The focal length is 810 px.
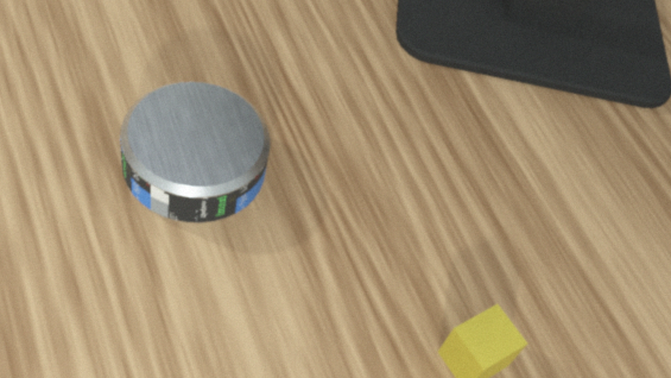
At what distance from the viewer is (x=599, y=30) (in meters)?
0.634

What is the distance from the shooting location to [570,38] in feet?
2.038

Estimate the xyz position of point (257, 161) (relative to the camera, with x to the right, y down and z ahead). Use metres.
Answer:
(-0.045, -0.016, 0.467)

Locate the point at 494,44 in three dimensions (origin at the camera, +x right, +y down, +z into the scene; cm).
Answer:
(11.9, -10.8, 60.1)

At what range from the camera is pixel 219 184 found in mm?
452

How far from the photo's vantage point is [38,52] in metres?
0.529

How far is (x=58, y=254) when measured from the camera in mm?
449

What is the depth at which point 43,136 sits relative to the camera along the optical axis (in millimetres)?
493

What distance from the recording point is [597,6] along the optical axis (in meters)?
0.651

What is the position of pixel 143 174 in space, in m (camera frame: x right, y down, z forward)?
(-0.106, -0.008, 0.451)

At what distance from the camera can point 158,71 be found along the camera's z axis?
1.765 ft

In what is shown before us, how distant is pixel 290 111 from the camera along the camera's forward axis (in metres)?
0.539
